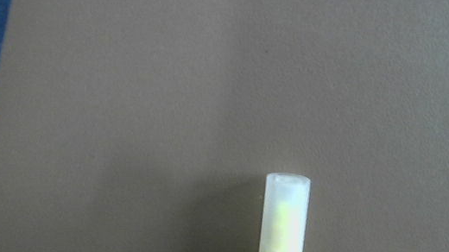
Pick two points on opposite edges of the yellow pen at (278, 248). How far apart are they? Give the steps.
Real span ≈ 1.5 cm
Edges: (260, 246), (301, 251)
Span in pixels = √((301 − 260)² + (251 − 246)²) = 41 px
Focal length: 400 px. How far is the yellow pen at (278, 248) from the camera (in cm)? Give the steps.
Distance from the camera = focal length × real span ÷ span in pixels = 400 × 1.5 ÷ 41 = 14.6 cm
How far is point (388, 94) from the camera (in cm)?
14.5
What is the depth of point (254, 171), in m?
0.147
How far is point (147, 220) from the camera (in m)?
0.148
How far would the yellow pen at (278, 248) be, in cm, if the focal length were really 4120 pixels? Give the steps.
Distance from the camera = focal length × real span ÷ span in pixels = 4120 × 1.5 ÷ 41 = 150.7 cm
